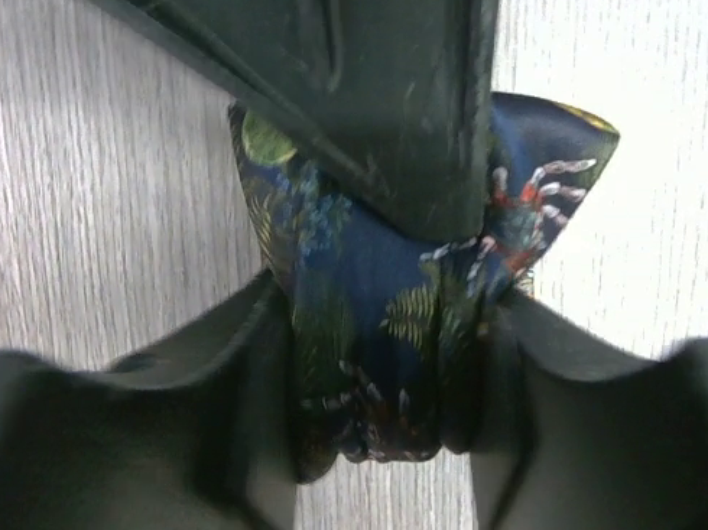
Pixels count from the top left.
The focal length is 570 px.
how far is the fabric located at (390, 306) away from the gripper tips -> 0.055 m
